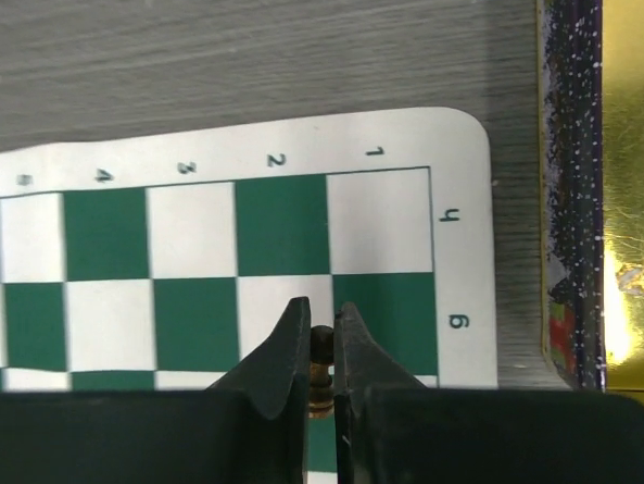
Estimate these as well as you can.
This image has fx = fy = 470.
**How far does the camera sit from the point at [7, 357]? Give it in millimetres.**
204 millimetres

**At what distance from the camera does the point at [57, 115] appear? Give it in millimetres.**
202 millimetres

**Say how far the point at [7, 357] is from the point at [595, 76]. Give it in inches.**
9.4 inches

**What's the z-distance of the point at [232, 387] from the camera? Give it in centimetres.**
7.8 centimetres

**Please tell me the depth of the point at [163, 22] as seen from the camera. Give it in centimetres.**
19.2 centimetres

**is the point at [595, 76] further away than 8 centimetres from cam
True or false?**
true

